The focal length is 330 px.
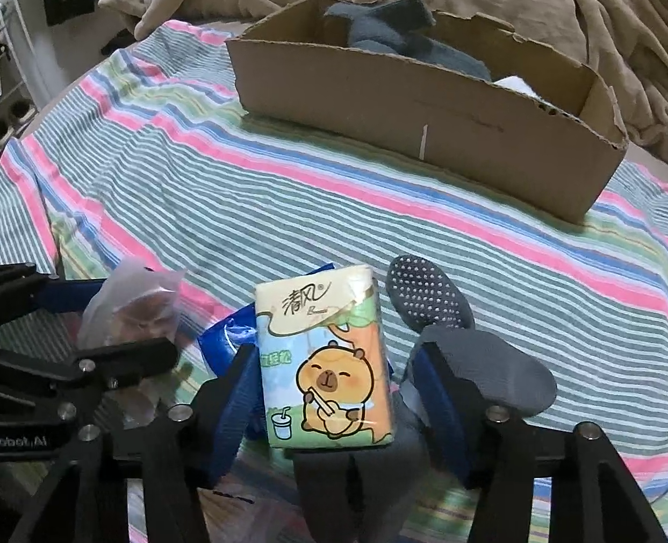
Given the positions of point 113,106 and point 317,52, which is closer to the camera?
point 317,52

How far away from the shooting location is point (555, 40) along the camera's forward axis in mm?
246

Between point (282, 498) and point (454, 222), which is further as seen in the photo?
point (454, 222)

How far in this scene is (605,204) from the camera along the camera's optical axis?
16.3 cm

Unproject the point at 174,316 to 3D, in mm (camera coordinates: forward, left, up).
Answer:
(142, 75, -22)

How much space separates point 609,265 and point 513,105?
0.108 m

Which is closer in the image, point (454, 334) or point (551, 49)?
point (454, 334)

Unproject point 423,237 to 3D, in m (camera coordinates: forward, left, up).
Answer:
(0.165, -0.046, 0.017)

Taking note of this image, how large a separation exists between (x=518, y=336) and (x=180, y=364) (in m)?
0.161

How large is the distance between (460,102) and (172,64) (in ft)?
1.068

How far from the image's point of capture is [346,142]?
0.667 feet

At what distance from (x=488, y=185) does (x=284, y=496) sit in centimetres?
19.8

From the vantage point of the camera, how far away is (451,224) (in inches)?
6.52

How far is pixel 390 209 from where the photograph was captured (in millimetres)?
174

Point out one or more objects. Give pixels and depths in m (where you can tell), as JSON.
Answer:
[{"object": "open cardboard box", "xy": [397, 109], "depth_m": 0.169}, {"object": "beige blanket", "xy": [639, 18]}, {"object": "cartoon-printed tissue pack", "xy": [324, 368], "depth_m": 0.101}]

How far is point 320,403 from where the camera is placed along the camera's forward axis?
97mm

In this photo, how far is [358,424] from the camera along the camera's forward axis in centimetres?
9.2

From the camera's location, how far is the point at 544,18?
0.779ft
